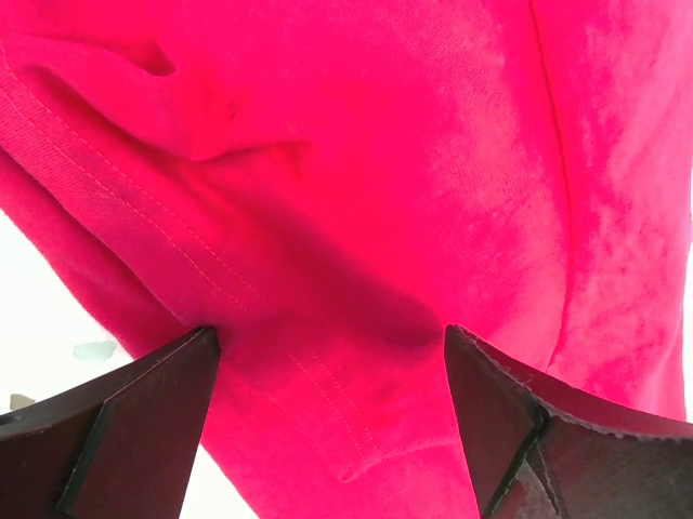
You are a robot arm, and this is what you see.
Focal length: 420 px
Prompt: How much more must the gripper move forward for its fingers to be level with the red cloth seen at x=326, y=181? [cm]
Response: 2.1

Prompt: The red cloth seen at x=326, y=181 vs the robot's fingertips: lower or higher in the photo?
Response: higher

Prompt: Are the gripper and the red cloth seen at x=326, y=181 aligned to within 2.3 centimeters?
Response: no

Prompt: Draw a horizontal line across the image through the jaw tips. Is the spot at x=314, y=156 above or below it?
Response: above

